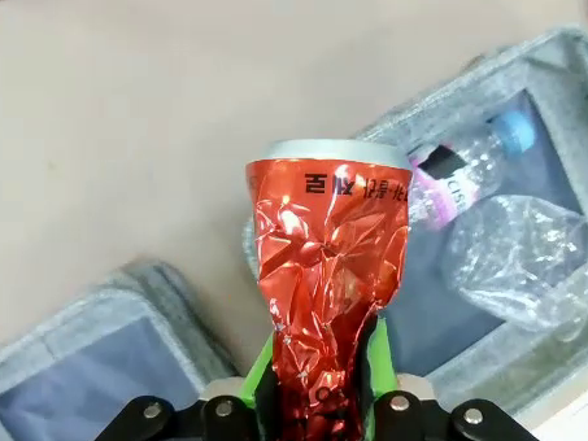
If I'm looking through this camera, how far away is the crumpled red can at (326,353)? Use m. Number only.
0.120

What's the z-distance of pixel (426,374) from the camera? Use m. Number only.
0.358

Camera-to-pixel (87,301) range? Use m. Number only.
0.275

